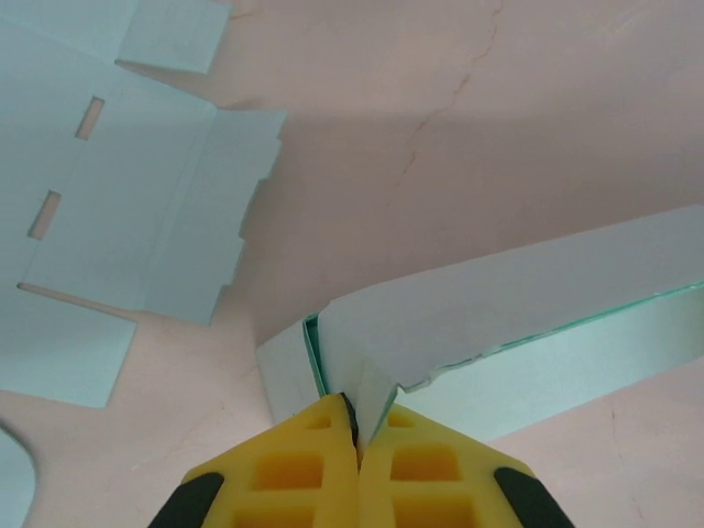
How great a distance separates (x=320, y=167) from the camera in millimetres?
214

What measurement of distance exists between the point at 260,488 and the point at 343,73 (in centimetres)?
21.0

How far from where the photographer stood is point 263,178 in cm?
17.3

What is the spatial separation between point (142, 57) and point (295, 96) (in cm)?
7.0

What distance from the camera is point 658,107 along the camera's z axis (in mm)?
306

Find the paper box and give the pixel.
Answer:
[517, 292]

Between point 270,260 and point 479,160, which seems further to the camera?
point 479,160

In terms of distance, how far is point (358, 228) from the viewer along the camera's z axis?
8.48 inches

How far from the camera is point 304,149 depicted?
21.2 cm

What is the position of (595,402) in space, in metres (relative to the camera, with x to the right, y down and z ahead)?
(0.140, 0.080, 0.248)

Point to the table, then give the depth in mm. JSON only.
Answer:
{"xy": [440, 110], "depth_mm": 243}

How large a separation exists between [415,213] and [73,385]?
170mm

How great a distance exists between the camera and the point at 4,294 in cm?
16.3

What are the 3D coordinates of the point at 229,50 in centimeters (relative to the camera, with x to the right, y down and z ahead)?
(-5.9, -10.3, 20.7)

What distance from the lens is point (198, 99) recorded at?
198mm

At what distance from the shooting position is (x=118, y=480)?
0.17 m

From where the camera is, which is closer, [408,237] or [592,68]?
[408,237]

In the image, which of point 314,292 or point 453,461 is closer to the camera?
point 453,461

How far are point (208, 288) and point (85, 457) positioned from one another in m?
0.08
